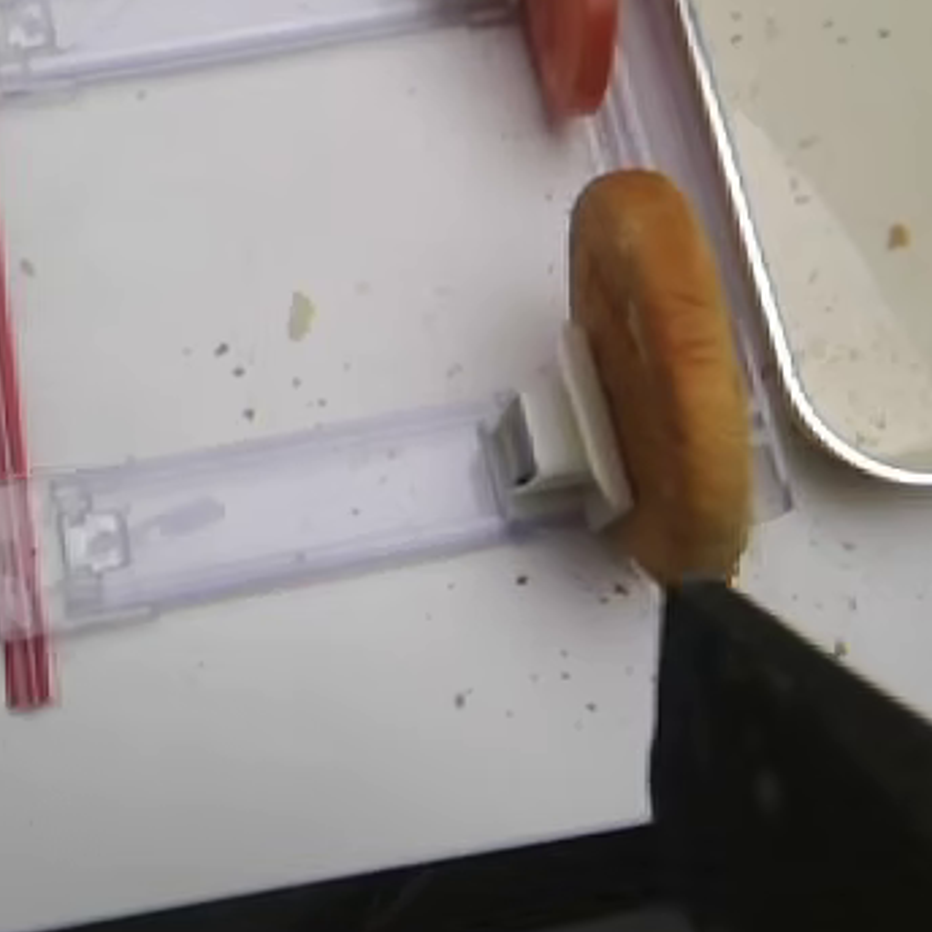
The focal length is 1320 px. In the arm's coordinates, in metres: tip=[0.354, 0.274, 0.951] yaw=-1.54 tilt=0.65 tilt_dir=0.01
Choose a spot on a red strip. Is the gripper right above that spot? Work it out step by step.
Red strip: at (31, 646)
Spot straight below the gripper: (280, 719)
Gap right in the picture ≈ -0.059 m
Gap up in the picture ≈ 0.017 m
Picture right, in the arm's axes = (cos(yaw), sin(yaw)) = (cos(-1.54), sin(-1.54)) = (0.031, -1.000)
Picture up, in the arm's axes = (-sin(yaw), cos(yaw)) = (1.000, 0.031)
Move = gap right * picture right + gap up * picture up = -0.059 * (0.031, -1.000) + 0.017 * (1.000, 0.031) = (0.015, 0.060) m
Goal = tip + move = (0.354, 0.274) + (0.015, 0.060) = (0.369, 0.334) m
Length of the move = sqrt(0.015^2 + 0.060^2) = 0.062 m
Lined up (within 0.02 m)? 0.062 >= 0.02, so no
